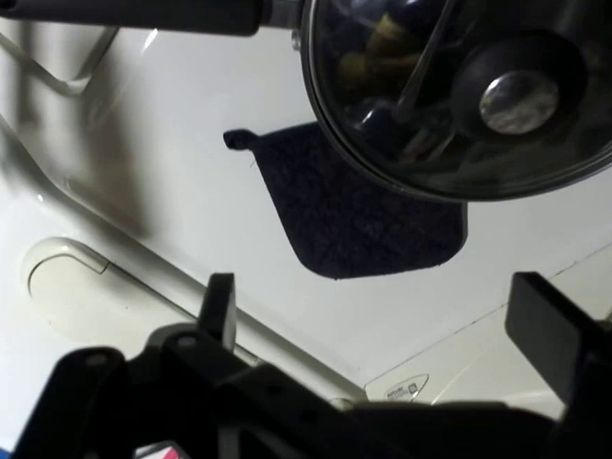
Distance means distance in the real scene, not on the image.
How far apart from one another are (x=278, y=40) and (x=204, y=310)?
29.1 cm

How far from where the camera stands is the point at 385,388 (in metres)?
0.588

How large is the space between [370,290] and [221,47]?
276 mm

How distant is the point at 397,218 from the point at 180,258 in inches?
8.65

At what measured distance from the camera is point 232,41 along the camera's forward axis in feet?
1.237

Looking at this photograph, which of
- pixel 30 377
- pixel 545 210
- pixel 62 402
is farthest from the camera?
pixel 30 377

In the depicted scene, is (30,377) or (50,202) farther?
(30,377)

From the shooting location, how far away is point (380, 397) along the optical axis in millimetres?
594

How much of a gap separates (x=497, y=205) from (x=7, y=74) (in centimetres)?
42.7

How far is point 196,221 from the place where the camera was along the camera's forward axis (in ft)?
1.588

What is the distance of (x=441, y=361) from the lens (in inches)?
21.46

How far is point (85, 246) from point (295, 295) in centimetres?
22.2

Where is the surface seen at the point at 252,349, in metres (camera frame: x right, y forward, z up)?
(-0.062, 0.586, -0.139)

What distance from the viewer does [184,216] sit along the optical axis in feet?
1.579

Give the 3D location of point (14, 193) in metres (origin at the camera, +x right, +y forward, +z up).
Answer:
(-0.280, 0.475, 0.034)

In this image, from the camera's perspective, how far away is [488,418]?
0.318ft

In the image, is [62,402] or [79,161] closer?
[62,402]

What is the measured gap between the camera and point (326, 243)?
0.481 meters

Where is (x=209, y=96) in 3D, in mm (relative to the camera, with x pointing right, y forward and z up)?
(-78, 406, 107)

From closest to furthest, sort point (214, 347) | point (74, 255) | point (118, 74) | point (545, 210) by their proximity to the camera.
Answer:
point (214, 347)
point (118, 74)
point (545, 210)
point (74, 255)

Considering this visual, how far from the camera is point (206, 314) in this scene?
0.130m

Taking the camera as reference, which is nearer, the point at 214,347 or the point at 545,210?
the point at 214,347

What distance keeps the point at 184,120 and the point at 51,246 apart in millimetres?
210
